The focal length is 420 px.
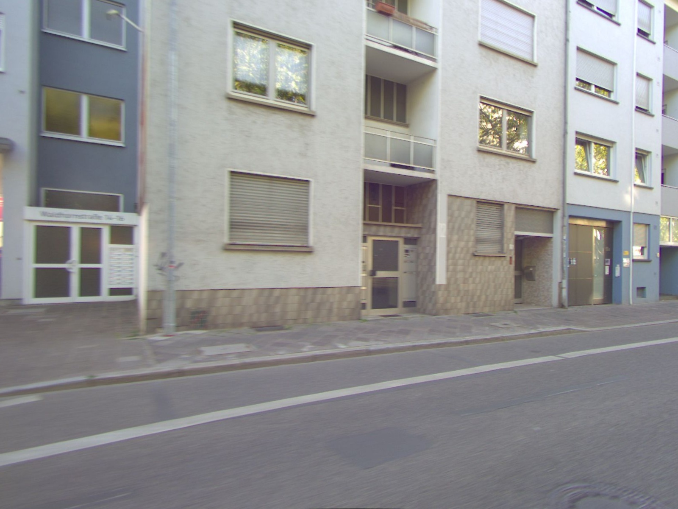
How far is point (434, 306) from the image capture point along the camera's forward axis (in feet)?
36.1

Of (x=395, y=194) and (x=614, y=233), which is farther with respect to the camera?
(x=614, y=233)

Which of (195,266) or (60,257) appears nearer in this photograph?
(195,266)

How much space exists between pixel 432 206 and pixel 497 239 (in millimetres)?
2664

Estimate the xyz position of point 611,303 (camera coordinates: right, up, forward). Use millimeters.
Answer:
(9511, -1648, 14064)

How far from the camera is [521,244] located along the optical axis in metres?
14.4

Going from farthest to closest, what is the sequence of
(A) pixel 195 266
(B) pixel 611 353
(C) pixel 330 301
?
(C) pixel 330 301 > (A) pixel 195 266 > (B) pixel 611 353

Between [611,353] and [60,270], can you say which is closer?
[611,353]

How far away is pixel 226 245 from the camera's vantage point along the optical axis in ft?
27.5

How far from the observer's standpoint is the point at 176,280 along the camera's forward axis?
8001 millimetres

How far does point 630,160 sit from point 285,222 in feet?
46.5

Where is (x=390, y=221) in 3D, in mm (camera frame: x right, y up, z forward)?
(1389, 836, 11010)

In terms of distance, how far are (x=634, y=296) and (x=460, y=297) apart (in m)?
9.14

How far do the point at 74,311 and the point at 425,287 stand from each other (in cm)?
845

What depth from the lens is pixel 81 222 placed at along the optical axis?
1174 centimetres

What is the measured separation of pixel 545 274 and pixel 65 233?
1442 centimetres

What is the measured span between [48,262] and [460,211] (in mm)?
11086

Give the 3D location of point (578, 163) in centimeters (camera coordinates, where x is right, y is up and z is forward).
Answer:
(973, 354, 1650)

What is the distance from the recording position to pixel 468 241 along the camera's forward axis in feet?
37.8

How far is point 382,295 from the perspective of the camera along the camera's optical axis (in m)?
12.9

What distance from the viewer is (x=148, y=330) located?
7.82 metres

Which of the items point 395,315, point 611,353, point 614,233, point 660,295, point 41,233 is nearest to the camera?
point 611,353

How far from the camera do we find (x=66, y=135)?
1257 cm
